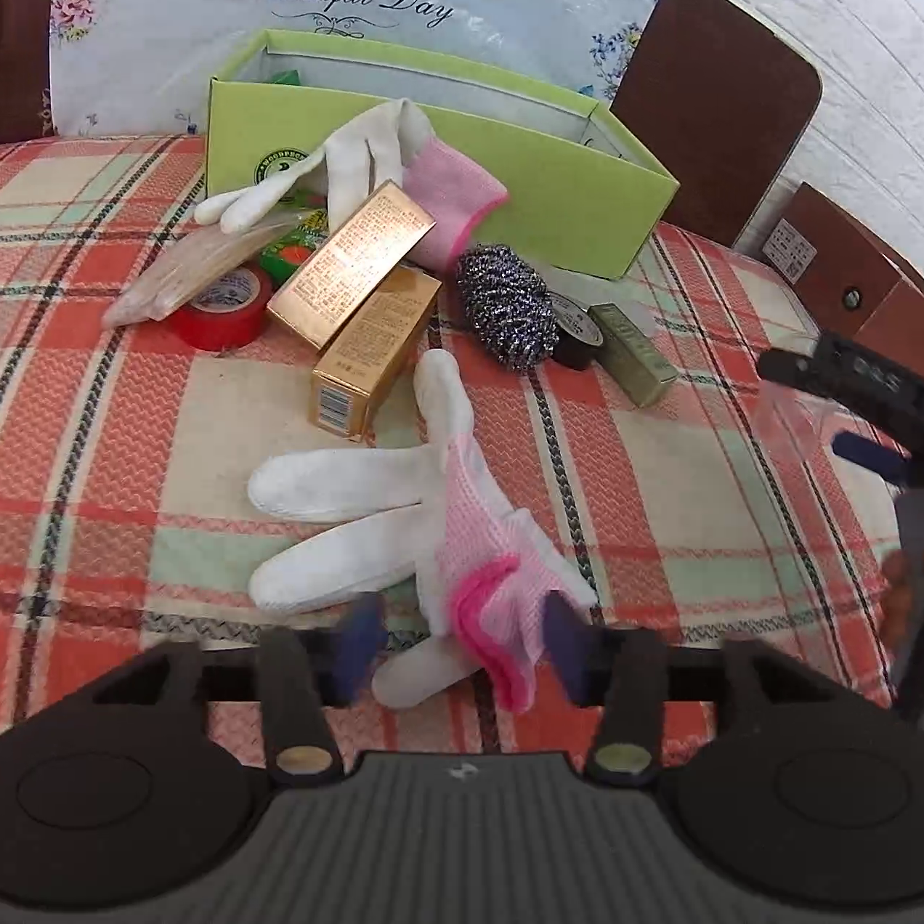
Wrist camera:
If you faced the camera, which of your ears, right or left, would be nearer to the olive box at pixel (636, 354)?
left
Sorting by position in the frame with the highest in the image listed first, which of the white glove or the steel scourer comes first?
the steel scourer
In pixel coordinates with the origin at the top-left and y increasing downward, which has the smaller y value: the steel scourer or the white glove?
the steel scourer
